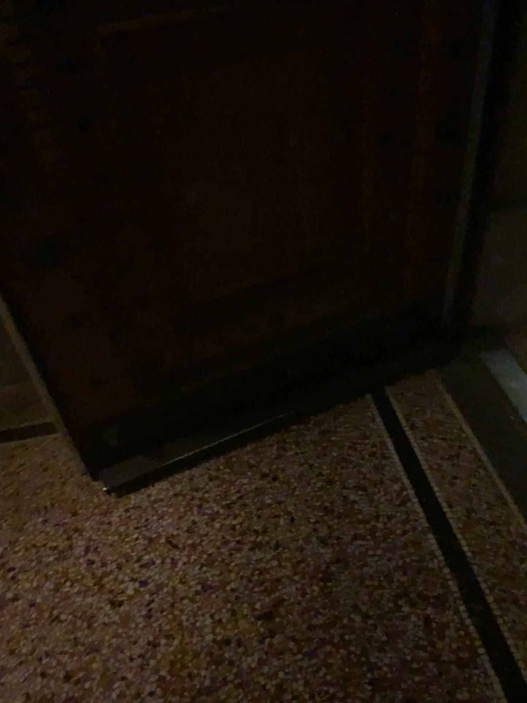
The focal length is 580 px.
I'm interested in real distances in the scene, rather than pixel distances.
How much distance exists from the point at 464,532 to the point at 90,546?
3.20ft

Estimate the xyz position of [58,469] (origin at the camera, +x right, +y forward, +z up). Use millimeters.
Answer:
(-617, 1760, -378)

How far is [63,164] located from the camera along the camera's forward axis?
1118mm

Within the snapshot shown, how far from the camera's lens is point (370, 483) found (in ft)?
5.38

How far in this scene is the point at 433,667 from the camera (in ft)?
4.14

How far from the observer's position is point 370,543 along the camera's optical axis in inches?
58.8

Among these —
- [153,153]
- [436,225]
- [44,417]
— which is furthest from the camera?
[44,417]

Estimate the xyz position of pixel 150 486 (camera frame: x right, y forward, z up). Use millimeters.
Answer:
(-322, 1691, -411)

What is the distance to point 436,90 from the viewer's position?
144 cm

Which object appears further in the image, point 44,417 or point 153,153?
point 44,417

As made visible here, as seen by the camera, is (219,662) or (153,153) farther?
(219,662)

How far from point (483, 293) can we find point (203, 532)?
1240 millimetres

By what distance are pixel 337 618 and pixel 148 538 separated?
0.53 metres

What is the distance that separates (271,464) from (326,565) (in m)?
0.36

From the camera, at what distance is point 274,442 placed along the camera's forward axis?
5.84 ft

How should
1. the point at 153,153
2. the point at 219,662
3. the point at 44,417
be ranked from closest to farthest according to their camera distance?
the point at 153,153 < the point at 219,662 < the point at 44,417

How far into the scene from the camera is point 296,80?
1.27 m

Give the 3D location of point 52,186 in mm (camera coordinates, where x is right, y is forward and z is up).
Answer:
(-409, 1137, 306)

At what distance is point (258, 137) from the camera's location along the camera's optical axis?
1.31 meters

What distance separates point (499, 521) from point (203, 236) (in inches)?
41.0

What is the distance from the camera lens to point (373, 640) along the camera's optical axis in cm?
131

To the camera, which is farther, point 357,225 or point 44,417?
point 44,417

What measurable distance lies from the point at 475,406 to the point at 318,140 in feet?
3.12
